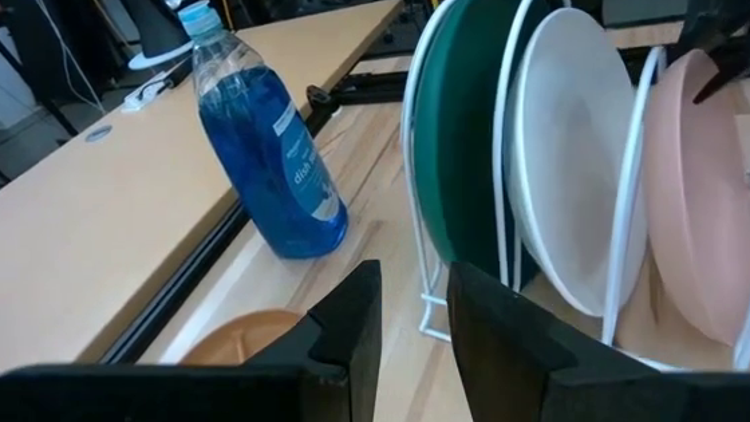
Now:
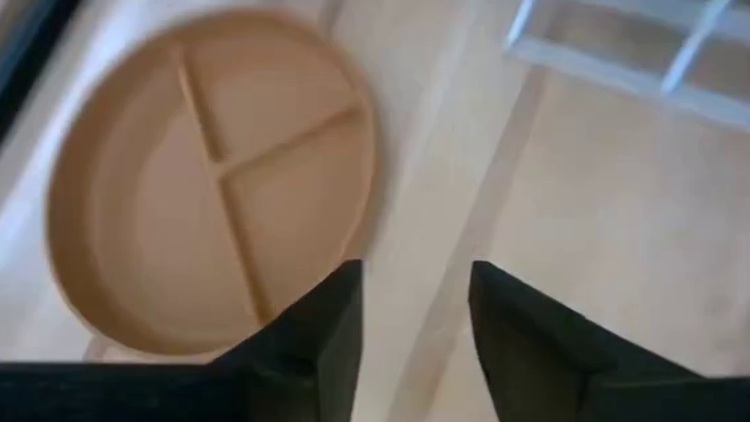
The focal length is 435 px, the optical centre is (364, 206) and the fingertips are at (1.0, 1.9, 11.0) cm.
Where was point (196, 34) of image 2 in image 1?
[249, 323]
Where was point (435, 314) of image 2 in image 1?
out of view
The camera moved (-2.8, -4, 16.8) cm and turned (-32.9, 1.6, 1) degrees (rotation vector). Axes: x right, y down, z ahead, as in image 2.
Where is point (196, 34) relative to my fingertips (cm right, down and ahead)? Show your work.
In image 1: (249, 323)
Lens distortion: small
With the camera's turn undone = (249, 323) rotated by (32.9, -1.6, -1) degrees = (234, 68)
Disparity in x = 234 - 196 = 38 px
Pixels from centre = 234 - 364 = -130 px
Depth = (focal length * move right - pixels from centre * move ahead) / disparity = (435 * (-2.8) - (-130) * 16.8) / 38 = (-1218 - (-2184)) / 38 = 966 / 38 = 25.4 cm
Right of the camera ≈ -9.9 cm
Down from the camera ≈ -10.1 cm
From the fingertips = (right, down, depth) - fingertips = (-9.9, -10.1, 25.4) - (1.0, 1.9, 11.0) = (-10.9, -12.0, 14.4) cm
Between the fingers? no
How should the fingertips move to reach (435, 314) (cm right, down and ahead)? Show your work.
In image 1: out of view, so can't triangulate
Depth ≈ 19.8 cm
Right of the camera = (x - centre x) * depth / focal length = (435 - 364) * 19.8 / 435 = 3.2 cm
Down from the camera = (y - centre y) * depth / focal length = (314 - 206) * 19.8 / 435 = 4.9 cm
From the fingertips = (right, down, depth) - fingertips = (3.2, 4.9, 19.8) - (1.0, 1.9, 11.0) = (2.2, 3.0, 8.8) cm
Between the fingers? no
